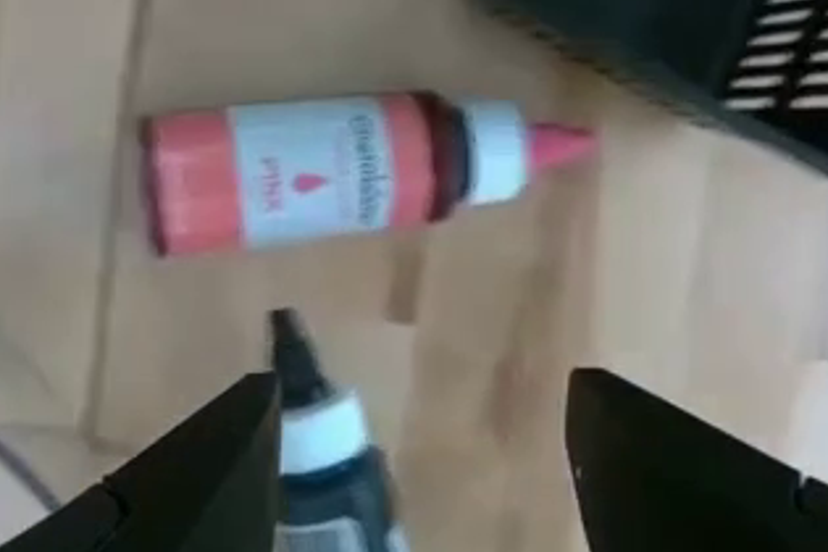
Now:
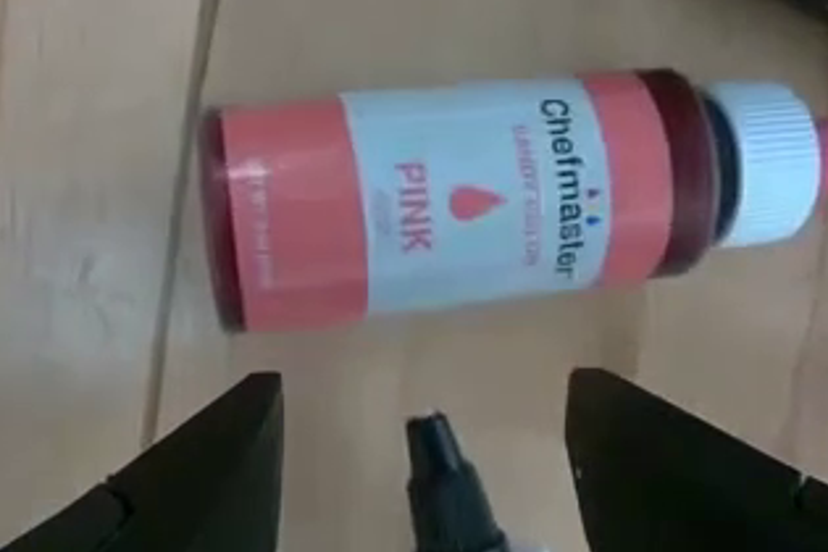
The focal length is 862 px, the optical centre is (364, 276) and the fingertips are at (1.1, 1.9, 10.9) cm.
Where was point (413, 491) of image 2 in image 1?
[272, 350]
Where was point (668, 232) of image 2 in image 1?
[429, 199]
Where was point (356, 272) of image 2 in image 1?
[237, 224]
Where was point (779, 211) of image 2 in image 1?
[501, 184]
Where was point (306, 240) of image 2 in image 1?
[206, 205]
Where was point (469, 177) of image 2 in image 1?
[305, 167]
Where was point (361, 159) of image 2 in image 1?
[240, 154]
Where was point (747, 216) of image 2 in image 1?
[482, 187]
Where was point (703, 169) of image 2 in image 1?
[449, 162]
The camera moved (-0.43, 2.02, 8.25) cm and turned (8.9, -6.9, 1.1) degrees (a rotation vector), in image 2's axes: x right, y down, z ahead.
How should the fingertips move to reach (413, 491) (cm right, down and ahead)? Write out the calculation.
Same point in image 1: (272, 350)
Lens distortion: small
Without the rotation = (272, 350) rotated by (-8.9, 6.9, -1.1) degrees = (378, 488)
Parallax in x = 378 - 413 = -35 px
Pixels from centre = 378 - 364 = 14 px
Depth = (focal length * move right - pixels from centre * move ahead) / parallax = (862 * (-0.43) - 14 * 8.25) / (-35) = (-370.66 - 115.5) / (-35) = -486.16 / (-35) = 13.9 cm
Right of the camera = (x - centre x) * depth / focal length = (413 - 364) * 13.9 / 862 = 0.8 cm
Down from the camera = (y - centre y) * depth / focal length = (491 - 276) * 13.9 / 862 = 3.5 cm
From the fingertips = (right, down, depth) - fingertips = (0.8, 3.5, 13.9) - (1.1, 1.9, 10.9) = (-0.3, 1.6, 3.0) cm
Would closing now pinch that exact spot? no
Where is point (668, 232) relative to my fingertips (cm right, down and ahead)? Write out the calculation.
Same point in image 1: (429, 199)
Lens distortion: small
Without the rotation = (429, 199) rotated by (-8.9, 6.9, -1.1) degrees = (535, 331)
Parallax in x = 535 - 668 = -133 px
Pixels from centre = 535 - 364 = 171 px
Depth = (focal length * move right - pixels from centre * move ahead) / parallax = (862 * (-0.43) - 171 * 8.25) / (-133) = (-370.66 - 1410.75) / (-133) = -1781.41 / (-133) = 13.4 cm
Right of the camera = (x - centre x) * depth / focal length = (668 - 364) * 13.4 / 862 = 4.7 cm
Down from the camera = (y - centre y) * depth / focal length = (232 - 276) * 13.4 / 862 = -0.7 cm
From the fingertips = (right, down, depth) - fingertips = (4.7, -0.7, 13.4) - (1.1, 1.9, 10.9) = (3.6, -2.6, 2.5) cm
Would closing now pinch that exact spot? no
